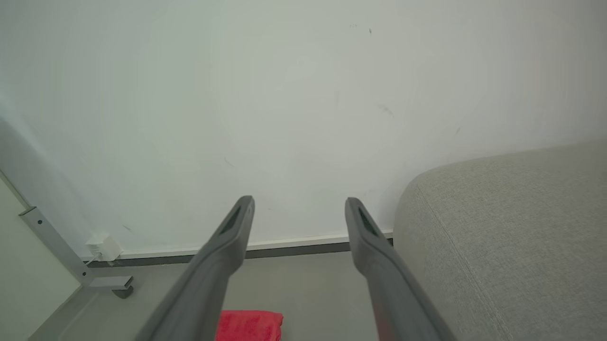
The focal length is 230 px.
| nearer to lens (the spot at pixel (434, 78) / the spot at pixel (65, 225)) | The spot at pixel (434, 78) |
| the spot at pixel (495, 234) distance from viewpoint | 276 millimeters |
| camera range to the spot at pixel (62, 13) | 492 millimeters |
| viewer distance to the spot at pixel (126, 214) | 790 millimeters |
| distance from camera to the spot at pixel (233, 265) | 87 millimeters |
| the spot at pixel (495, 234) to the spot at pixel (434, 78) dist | 362 millimeters |
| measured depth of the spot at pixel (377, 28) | 455 millimeters |
